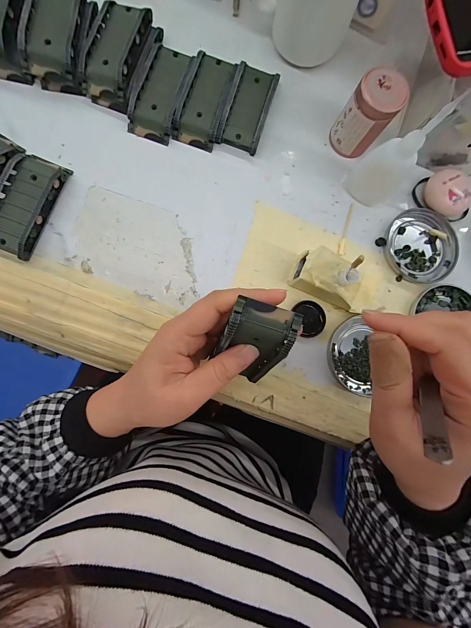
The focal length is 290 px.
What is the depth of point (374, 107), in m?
0.264
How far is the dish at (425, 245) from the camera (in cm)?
30.6
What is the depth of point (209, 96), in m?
0.286
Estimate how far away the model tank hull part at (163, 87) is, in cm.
29.3
